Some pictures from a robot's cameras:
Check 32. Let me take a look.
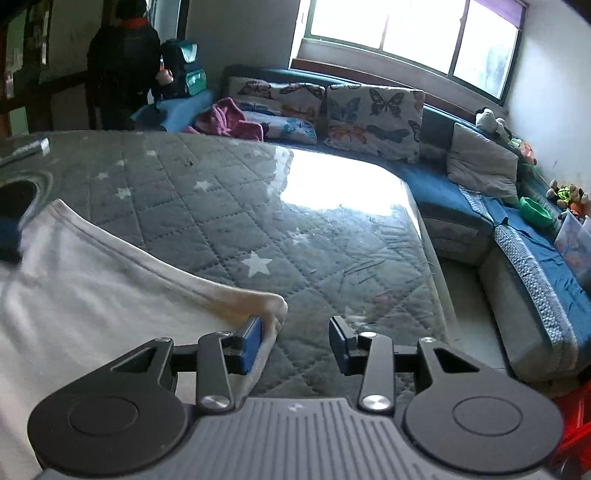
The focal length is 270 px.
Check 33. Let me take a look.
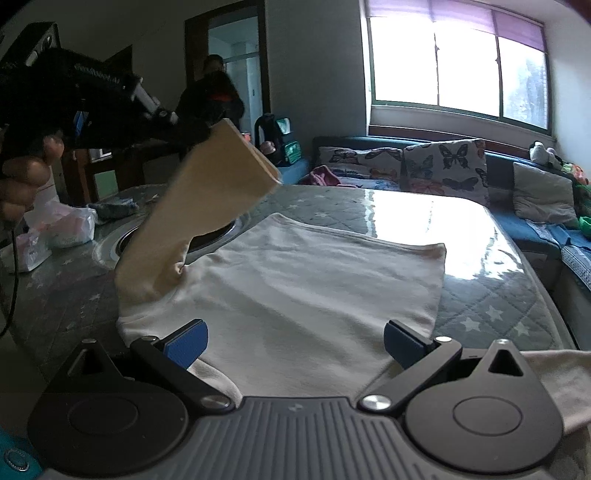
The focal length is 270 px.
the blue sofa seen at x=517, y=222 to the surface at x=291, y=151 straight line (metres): 1.495
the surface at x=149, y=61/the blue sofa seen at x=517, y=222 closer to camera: blue sofa seen at x=517, y=222
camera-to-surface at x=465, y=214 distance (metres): 0.484
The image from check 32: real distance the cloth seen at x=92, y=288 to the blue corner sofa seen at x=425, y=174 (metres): 1.597
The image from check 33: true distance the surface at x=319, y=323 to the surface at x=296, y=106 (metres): 2.074
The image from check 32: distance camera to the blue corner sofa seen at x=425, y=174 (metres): 1.396
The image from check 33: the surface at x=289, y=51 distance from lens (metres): 1.715
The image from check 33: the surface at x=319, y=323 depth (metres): 0.240
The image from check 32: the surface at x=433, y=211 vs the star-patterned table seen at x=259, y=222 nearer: star-patterned table seen at x=259, y=222
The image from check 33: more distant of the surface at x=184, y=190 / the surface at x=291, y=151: surface at x=291, y=151
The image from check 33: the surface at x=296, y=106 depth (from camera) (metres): 1.918
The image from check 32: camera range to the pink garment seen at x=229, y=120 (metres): 1.234
